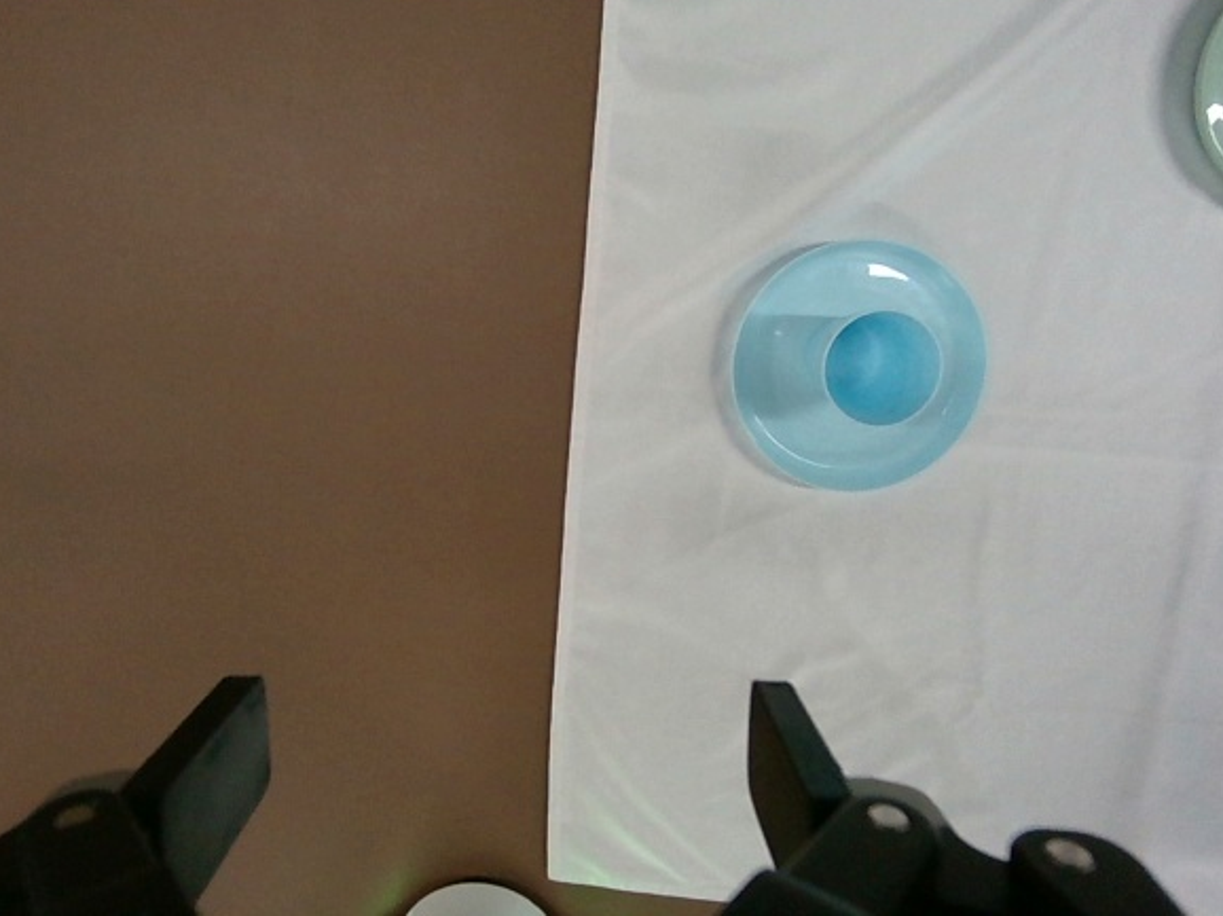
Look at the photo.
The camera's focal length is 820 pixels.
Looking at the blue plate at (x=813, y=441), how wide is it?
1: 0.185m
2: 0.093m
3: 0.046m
1
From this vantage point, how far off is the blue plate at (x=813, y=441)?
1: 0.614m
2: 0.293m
1
